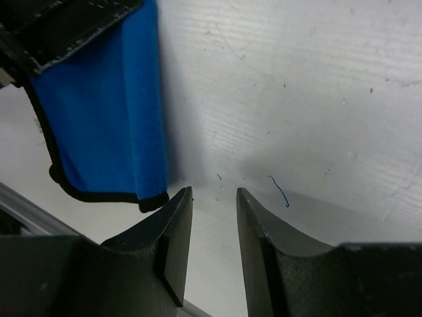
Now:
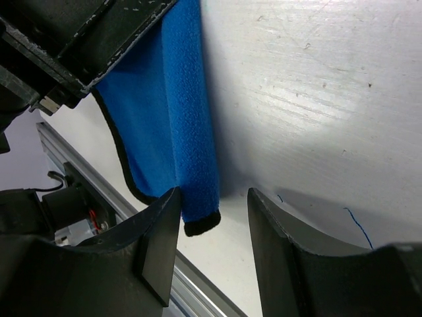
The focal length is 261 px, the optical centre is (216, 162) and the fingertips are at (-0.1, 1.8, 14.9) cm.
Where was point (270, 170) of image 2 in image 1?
[212, 152]
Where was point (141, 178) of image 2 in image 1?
[74, 173]
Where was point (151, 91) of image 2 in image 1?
[99, 84]
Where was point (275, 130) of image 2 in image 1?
[217, 119]
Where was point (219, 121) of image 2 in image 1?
[168, 113]
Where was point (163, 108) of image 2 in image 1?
[113, 101]
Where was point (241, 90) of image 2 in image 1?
[189, 88]
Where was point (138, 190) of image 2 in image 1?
[71, 185]
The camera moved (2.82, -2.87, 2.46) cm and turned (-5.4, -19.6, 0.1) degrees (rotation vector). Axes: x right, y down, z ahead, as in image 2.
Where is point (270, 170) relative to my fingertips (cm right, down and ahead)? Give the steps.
Match in image 1: (212, 152)
Lens distortion: small
Without the rotation = (212, 152) rotated by (5.4, 19.6, -0.1) degrees = (305, 126)
Shift in y = 126 - 170 = -44 px
Pixels from centre = 126 - 162 = -36 px
Depth = (focal length * move down - pixels from centre * move ahead) / shift = (261 * (-2.87) - (-36) * 2.46) / (-44) = (-749.07 - (-88.56)) / (-44) = -660.51 / (-44) = 15.0 cm
Right of the camera = (x - centre x) * depth / focal length = (270 - 216) * 15.0 / 261 = 3.1 cm
Down from the camera = (y - centre y) * depth / focal length = (170 - 162) * 15.0 / 261 = 0.5 cm
Offset = (right, down, depth) - fingertips = (3.1, 0.5, 15.0) - (-0.1, 1.8, 14.9) = (3.2, -1.3, 0.1) cm
Between the fingers? maybe
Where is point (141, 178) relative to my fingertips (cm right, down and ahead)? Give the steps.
Match in image 1: (74, 173)
Lens distortion: small
Without the rotation = (74, 173) rotated by (5.4, 19.6, -0.1) degrees = (175, 148)
Shift in x = 175 - 141 = 34 px
Pixels from centre = 175 - 216 = -41 px
Depth = (focal length * move right - pixels from centre * move ahead) / shift = (261 * 2.82 - (-41) * 2.46) / 34 = (736.02 - (-100.86)) / 34 = 836.88 / 34 = 24.6 cm
Right of the camera = (x - centre x) * depth / focal length = (141 - 216) * 24.6 / 261 = -7.1 cm
Down from the camera = (y - centre y) * depth / focal length = (178 - 162) * 24.6 / 261 = 1.5 cm
Offset = (right, down, depth) - fingertips = (-7.1, 1.5, 24.6) - (-0.1, 1.8, 14.9) = (-7.0, -0.3, 9.7) cm
Between the fingers? no
